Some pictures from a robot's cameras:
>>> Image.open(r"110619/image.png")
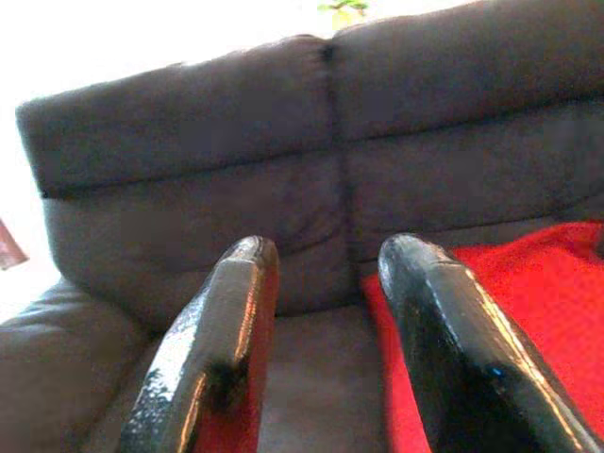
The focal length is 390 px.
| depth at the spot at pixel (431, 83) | 62 cm |
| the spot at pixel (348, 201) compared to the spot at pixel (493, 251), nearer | the spot at pixel (493, 251) |
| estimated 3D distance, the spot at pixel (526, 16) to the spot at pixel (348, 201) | 39 cm |
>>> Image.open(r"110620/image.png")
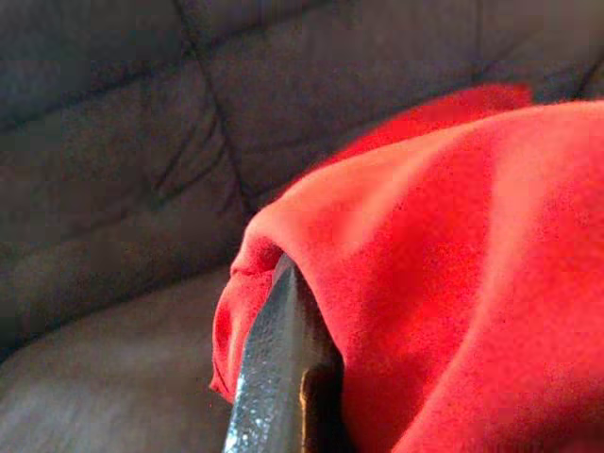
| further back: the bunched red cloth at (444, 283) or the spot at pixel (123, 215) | the spot at pixel (123, 215) |
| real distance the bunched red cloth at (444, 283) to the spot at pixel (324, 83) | 49 cm |
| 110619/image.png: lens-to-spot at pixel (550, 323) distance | 45 cm |
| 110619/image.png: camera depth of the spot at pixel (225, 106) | 65 cm |
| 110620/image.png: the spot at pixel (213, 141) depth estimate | 53 cm |
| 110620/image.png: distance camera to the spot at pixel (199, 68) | 53 cm |
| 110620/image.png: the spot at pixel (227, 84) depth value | 53 cm |
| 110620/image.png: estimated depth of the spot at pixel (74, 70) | 51 cm |
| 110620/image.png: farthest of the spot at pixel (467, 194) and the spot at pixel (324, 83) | the spot at pixel (324, 83) |
